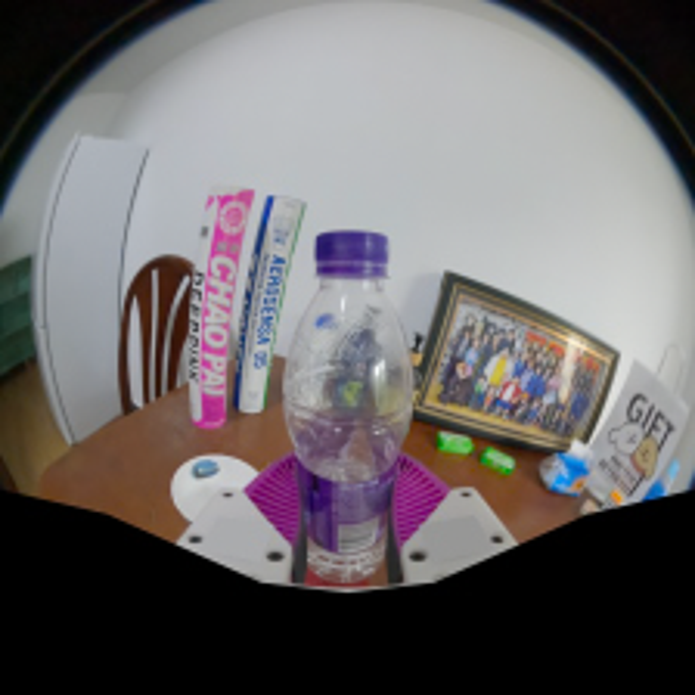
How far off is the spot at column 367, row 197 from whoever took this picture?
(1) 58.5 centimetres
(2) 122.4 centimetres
1
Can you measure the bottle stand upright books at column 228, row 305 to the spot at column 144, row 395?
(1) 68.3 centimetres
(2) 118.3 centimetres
1
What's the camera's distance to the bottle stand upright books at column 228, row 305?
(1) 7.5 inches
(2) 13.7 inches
2
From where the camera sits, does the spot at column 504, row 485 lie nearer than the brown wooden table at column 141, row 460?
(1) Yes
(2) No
2
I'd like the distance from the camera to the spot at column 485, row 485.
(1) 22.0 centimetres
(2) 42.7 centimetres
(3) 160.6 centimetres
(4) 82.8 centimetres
2
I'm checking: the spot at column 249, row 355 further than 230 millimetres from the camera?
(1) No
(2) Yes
2
